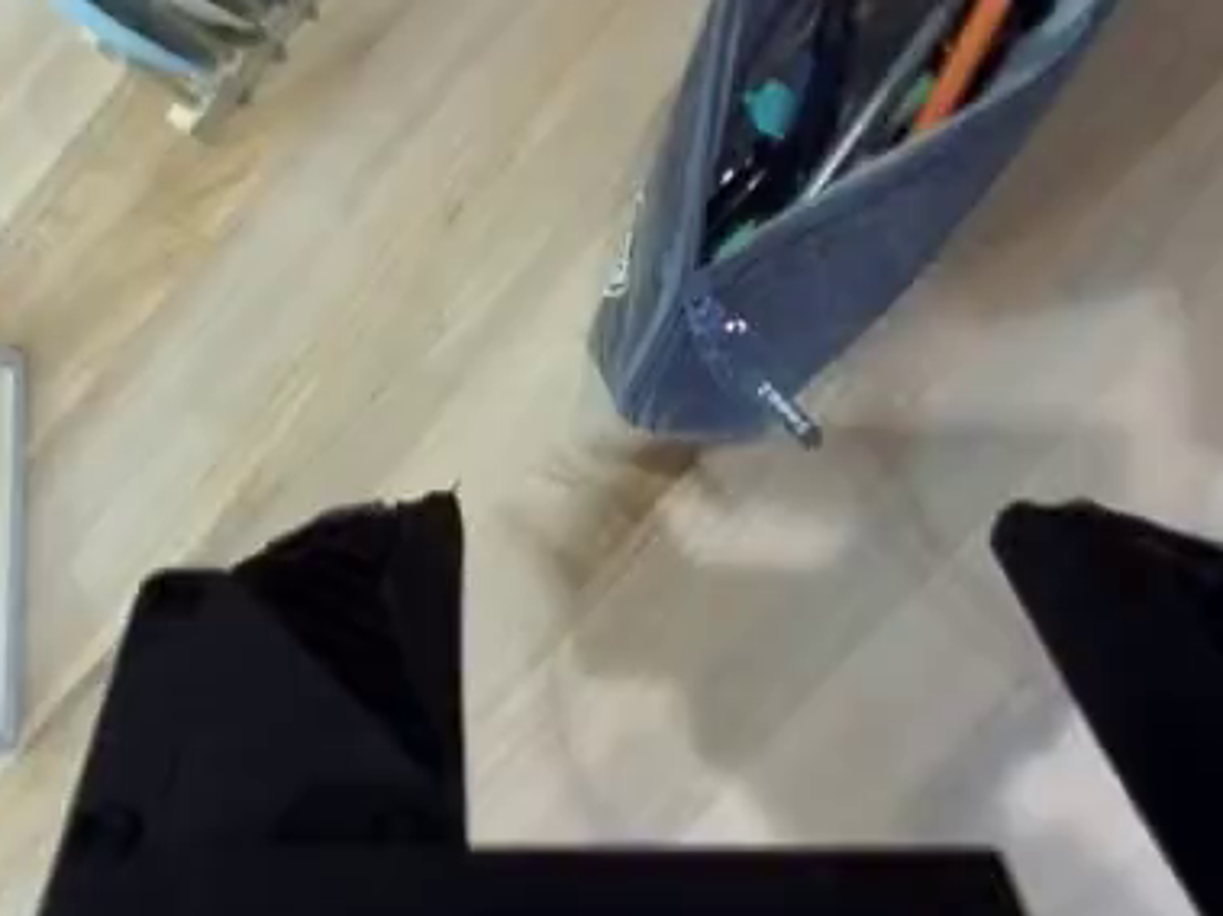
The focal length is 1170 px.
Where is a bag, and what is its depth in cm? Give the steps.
Position in the image: (721, 330)
Edges: (694, 49), (965, 212)
Span in the image = √((965 − 694)² + (212 − 49)²) = 316 px
Actual span ≈ 10.4 cm
Depth = focal length × actual span ÷ span in the image = 1170 × 10.4 ÷ 316 = 38.5 cm
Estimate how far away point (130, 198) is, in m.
0.55
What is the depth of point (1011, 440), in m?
0.43
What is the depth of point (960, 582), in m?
0.43
